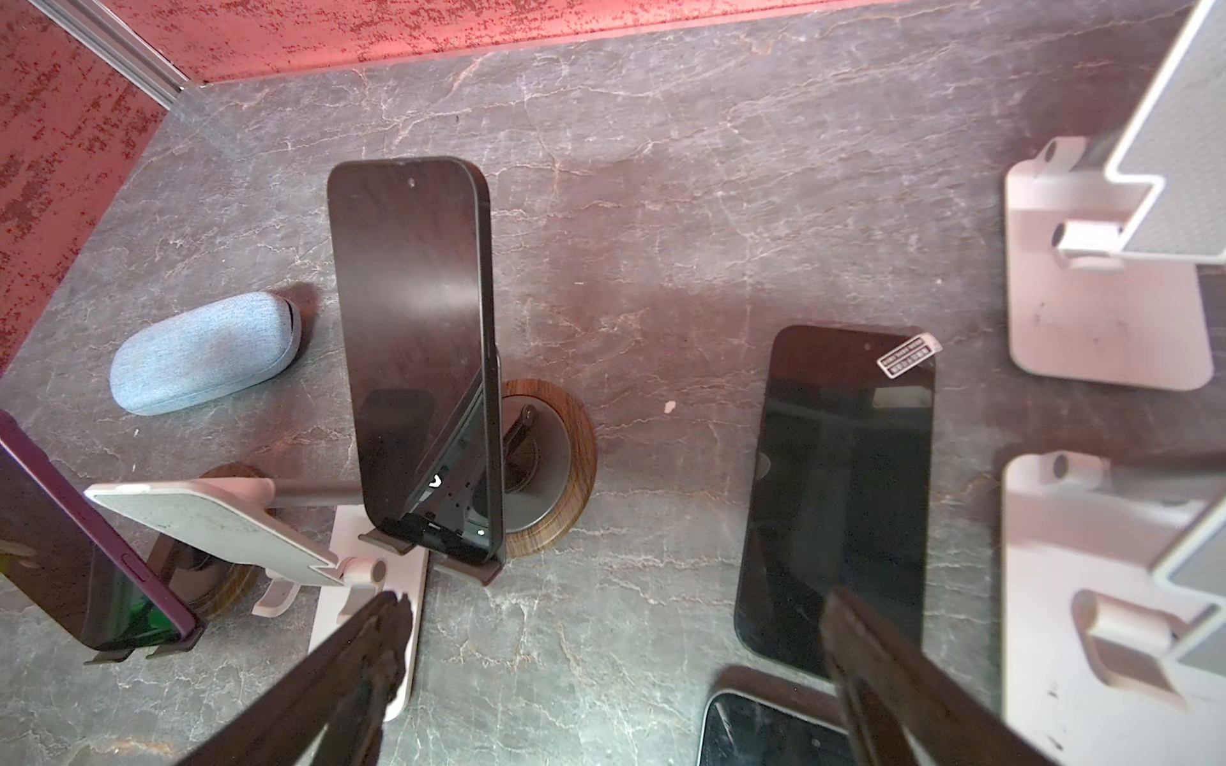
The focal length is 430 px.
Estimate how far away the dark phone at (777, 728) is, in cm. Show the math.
True size ≈ 5.0 cm
Opposite edges: (703, 728), (832, 728)
Apparent size = 832 − 703 = 129 px
Distance from the camera = focal length × true size ÷ apparent size = 430 × 5.0 ÷ 129 = 16.7 cm
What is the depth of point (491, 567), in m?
0.180
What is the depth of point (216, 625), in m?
0.268
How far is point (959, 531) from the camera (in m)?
0.186
